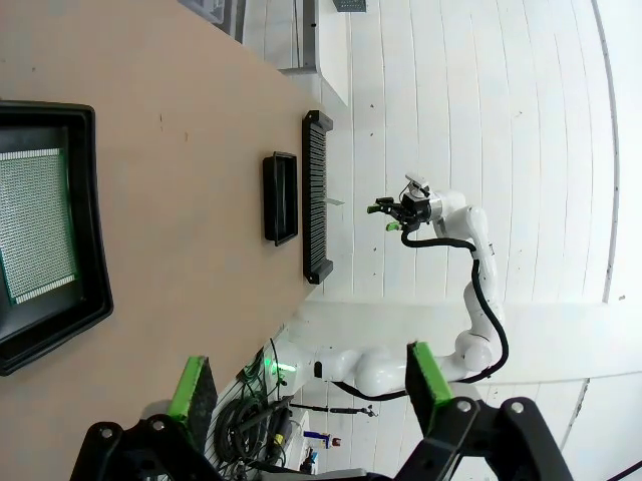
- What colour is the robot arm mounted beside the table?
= The robot arm is mostly white.
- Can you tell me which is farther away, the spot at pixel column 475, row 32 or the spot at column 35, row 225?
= spot at pixel column 475, row 32
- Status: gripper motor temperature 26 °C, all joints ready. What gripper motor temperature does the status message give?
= 26 °C
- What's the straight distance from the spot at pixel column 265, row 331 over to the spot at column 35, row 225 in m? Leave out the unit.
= 0.6
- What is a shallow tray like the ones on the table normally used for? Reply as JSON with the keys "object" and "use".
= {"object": "tray", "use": "holding or carrying items"}
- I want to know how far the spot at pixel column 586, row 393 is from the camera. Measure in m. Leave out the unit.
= 1.9
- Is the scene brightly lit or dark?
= Brightly lit
